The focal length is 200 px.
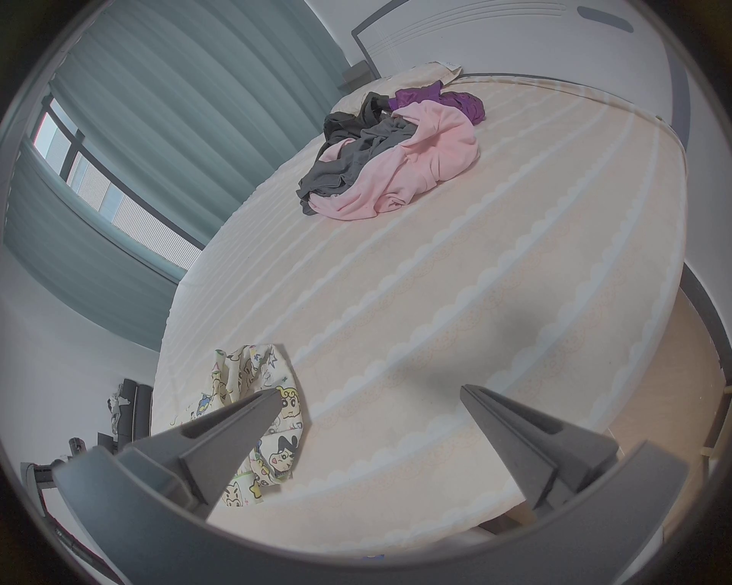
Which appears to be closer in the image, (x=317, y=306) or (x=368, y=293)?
(x=368, y=293)

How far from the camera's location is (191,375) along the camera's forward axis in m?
0.39

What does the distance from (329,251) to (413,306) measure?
17.3cm

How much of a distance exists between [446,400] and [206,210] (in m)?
1.77

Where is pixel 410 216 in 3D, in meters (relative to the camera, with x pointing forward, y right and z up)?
(0.265, 0.064, 0.109)

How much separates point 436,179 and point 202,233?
1754mm

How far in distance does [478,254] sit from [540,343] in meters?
0.11

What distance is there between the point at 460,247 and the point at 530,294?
3.49 inches

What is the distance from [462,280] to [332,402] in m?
0.18

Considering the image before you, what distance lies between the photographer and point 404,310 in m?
0.20

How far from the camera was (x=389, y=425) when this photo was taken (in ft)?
0.51

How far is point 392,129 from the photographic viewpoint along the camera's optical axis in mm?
270

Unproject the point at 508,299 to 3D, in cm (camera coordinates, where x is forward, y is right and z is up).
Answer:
(15.5, 13.0, -0.6)

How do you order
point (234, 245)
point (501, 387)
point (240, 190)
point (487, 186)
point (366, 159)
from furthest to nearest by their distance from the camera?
point (240, 190) > point (234, 245) > point (366, 159) > point (487, 186) > point (501, 387)

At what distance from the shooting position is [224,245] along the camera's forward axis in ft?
2.46

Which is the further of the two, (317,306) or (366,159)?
(366,159)

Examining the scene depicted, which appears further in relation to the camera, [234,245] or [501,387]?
[234,245]

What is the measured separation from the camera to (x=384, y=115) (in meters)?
0.34

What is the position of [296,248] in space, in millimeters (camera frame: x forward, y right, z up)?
(373, -136, 87)

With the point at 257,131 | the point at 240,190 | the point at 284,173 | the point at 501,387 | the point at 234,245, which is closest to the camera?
the point at 501,387

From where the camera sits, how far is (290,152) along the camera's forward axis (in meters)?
1.18

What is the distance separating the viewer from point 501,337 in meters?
0.14

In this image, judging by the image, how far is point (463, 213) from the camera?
0.22 m
